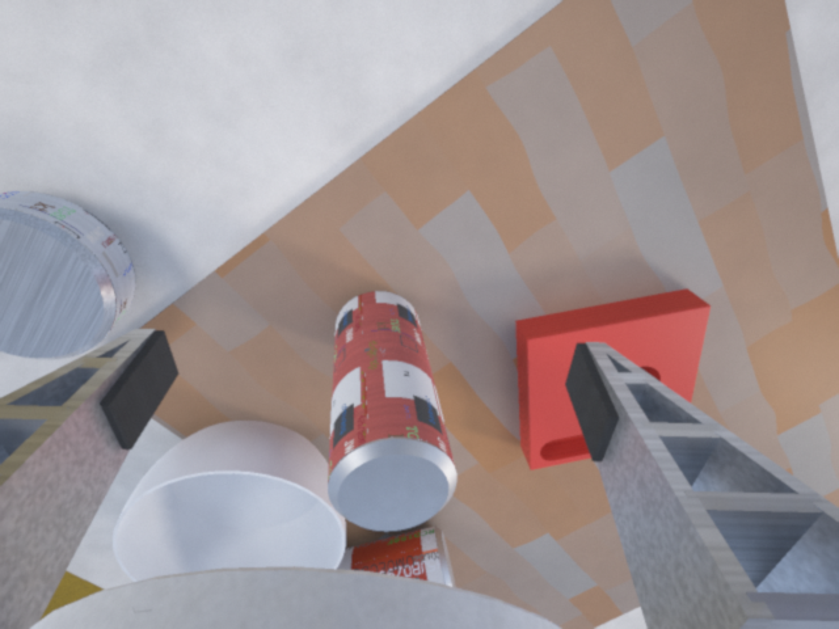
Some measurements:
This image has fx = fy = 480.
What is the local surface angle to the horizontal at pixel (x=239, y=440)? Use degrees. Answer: 79 deg
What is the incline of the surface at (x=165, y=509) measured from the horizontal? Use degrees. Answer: 66 deg
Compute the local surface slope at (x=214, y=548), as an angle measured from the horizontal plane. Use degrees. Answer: 70 deg
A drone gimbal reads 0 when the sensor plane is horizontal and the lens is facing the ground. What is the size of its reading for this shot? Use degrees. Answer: 31 deg
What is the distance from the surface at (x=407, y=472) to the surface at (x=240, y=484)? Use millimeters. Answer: 225 millimeters
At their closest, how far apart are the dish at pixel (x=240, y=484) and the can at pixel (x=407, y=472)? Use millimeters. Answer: 65 millimeters
